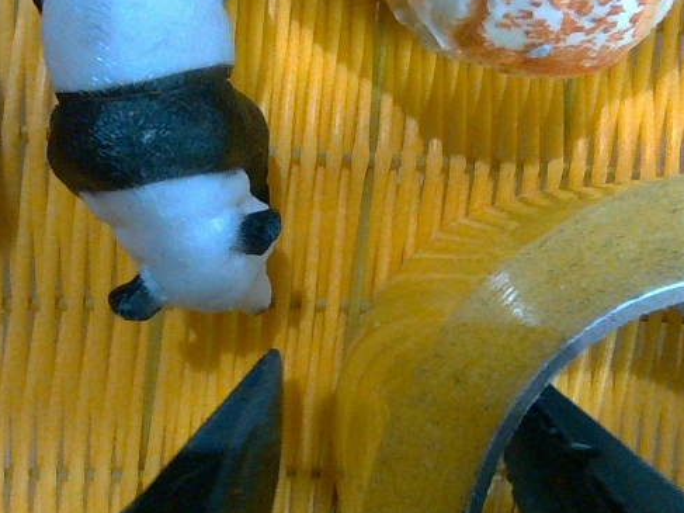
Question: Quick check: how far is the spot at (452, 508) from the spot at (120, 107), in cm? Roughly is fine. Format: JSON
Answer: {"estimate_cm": 7}

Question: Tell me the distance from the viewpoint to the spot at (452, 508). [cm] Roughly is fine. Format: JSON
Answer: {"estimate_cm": 8}

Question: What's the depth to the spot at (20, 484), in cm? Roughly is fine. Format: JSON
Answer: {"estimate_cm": 12}

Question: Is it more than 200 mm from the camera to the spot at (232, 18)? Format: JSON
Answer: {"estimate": false}

